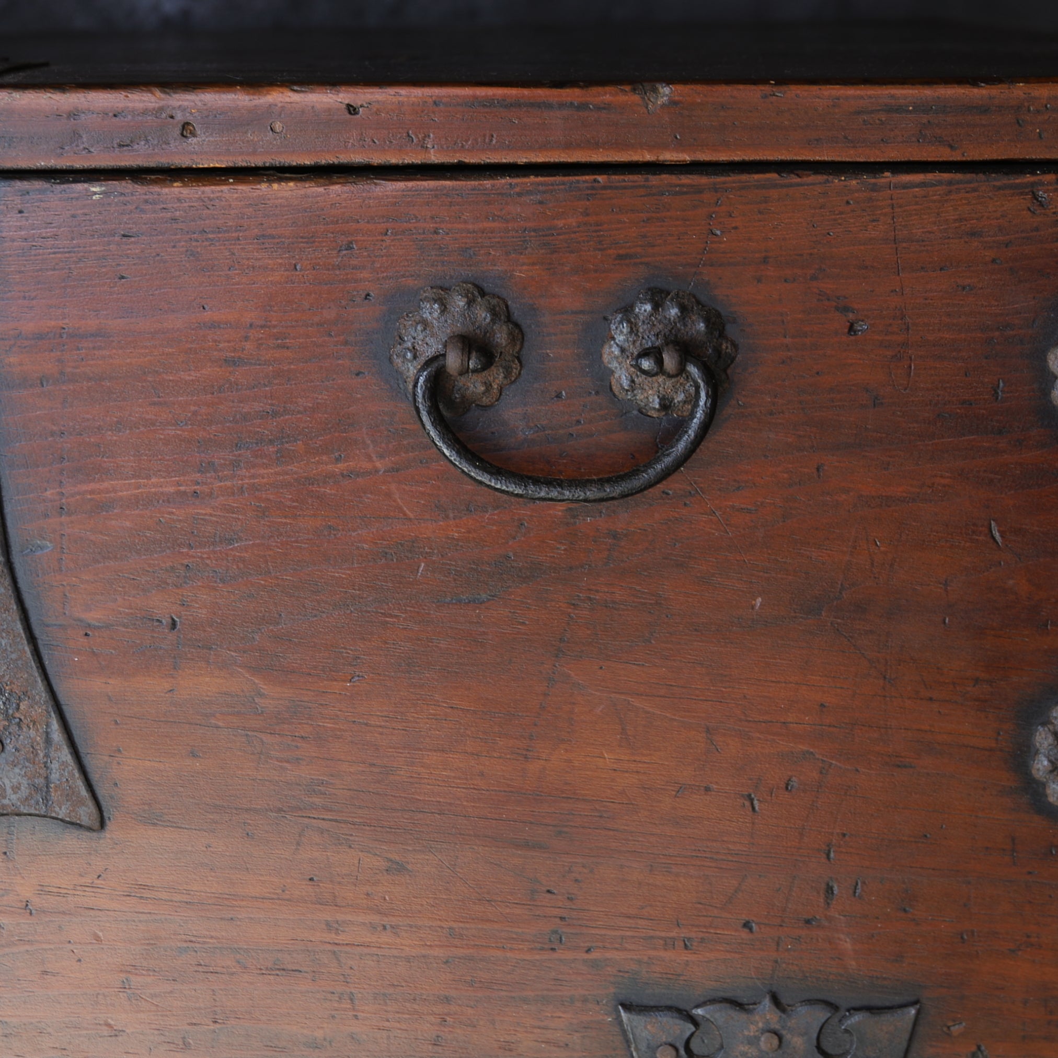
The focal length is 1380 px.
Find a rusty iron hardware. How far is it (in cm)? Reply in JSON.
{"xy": [635, 356], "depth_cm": 40.8}
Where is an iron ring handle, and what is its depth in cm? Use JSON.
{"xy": [561, 483], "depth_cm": 40.0}
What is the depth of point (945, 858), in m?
0.449
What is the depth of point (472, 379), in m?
0.411
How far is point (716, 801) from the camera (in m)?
0.444
